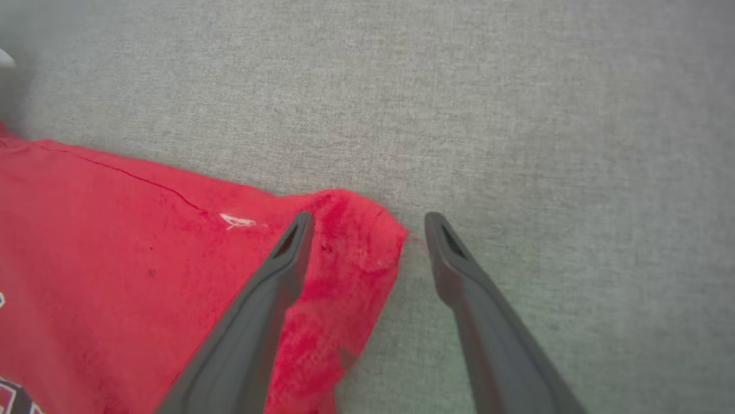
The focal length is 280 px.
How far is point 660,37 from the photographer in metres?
0.125

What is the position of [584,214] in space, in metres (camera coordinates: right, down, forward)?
(0.088, 0.005, 0.112)

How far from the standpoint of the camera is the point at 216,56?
0.164m

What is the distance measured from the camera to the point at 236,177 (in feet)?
0.460

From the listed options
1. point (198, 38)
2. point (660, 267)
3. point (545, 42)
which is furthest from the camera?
point (198, 38)

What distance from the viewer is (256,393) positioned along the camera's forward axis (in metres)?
0.061

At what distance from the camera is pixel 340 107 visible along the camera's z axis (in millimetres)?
140

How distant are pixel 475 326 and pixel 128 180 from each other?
18.3 cm

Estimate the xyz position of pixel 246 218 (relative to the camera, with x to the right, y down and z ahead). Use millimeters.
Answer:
(-57, 7, 131)

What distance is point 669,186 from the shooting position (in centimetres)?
11.0

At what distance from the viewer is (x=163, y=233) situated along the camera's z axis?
5.45 inches

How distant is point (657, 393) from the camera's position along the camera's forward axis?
9.6 centimetres

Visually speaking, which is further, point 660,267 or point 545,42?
point 545,42

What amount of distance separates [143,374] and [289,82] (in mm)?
157

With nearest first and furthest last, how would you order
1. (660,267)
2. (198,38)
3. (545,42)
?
1. (660,267)
2. (545,42)
3. (198,38)

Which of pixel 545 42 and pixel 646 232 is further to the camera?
pixel 545 42

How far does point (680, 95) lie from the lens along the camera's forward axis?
0.117 meters

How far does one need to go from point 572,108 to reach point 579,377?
0.110m

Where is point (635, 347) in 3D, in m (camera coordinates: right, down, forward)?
(0.101, 0.054, 0.100)

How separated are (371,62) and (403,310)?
0.121m

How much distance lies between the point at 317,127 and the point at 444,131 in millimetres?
61

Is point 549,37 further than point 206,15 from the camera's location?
No
